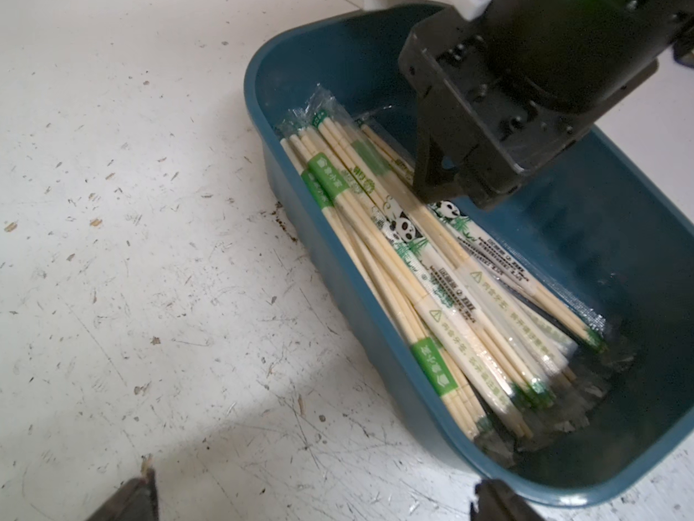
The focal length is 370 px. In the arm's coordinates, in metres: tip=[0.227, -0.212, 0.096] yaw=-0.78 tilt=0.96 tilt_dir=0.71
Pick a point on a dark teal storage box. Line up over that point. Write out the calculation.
Dark teal storage box: at (590, 220)
Going straight down, the gripper lands at: (295, 496)
Error right in the picture ~ 0.168 m
Error up in the picture ~ 0.133 m
Picture right, in the arm's axes = (cos(yaw), sin(yaw)) = (cos(-0.78), sin(-0.78)) = (0.711, -0.703)
Picture up, in the arm's axes = (-sin(yaw), cos(yaw)) = (0.703, 0.711)
Move = error right * picture right + error up * picture up = 0.168 * (0.711, -0.703) + 0.133 * (0.703, 0.711) = (0.213, -0.024) m
Target = tip + move = (0.227, -0.212) + (0.213, -0.024) = (0.440, -0.236) m
Distance to move = sqrt(0.213**2 + (-0.024)**2) = 0.214 m
Lined up before the move (within 0.02 m)? 0.214 >= 0.02, so no
